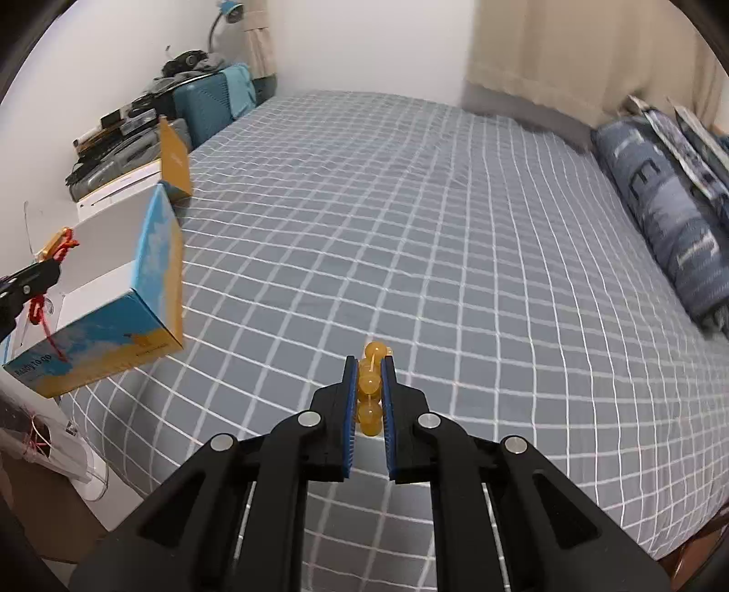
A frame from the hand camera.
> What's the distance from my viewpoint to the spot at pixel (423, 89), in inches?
35.4 inches.
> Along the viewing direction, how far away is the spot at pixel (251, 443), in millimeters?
65 millimeters.
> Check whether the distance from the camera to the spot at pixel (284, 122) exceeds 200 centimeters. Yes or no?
No.
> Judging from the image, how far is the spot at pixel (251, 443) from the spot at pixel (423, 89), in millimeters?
1239 millimeters.
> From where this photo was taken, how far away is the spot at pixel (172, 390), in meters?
0.250 meters.
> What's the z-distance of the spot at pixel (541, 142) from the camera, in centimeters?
79.1 centimeters.
